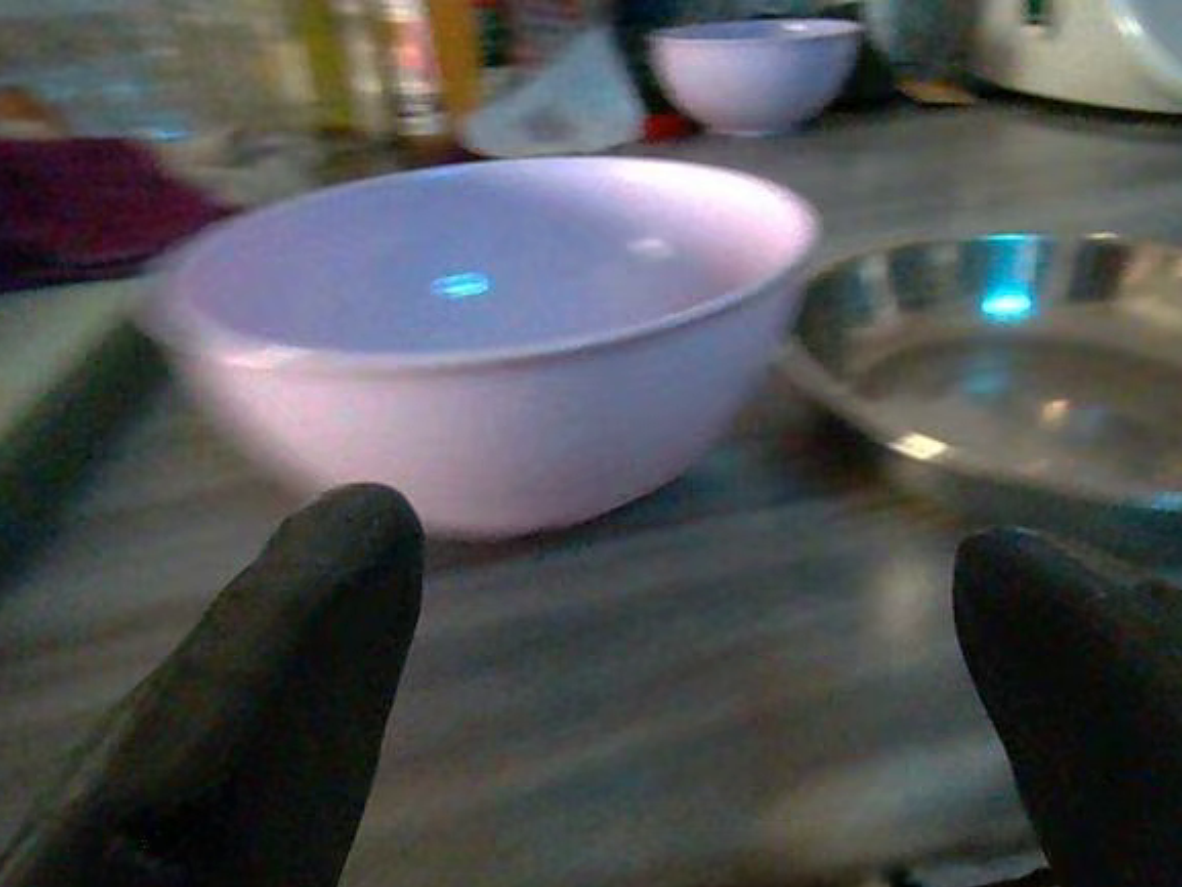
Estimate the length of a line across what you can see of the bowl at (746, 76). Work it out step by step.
Physical size: about 12.5 cm
Edges: (656, 76), (847, 76)
Apparent size = 847 - 656 = 191 px
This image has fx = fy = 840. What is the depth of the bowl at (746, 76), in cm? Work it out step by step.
Distance from the camera = focal length * physical size / apparent size = 840 * 12.5 / 191 = 55.0 cm
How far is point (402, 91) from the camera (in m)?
0.513
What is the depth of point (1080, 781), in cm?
7.5
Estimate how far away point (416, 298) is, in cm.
22.9
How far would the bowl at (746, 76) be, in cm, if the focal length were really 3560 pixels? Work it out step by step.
Distance from the camera = focal length * physical size / apparent size = 3560 * 12.5 / 191 = 233.0 cm
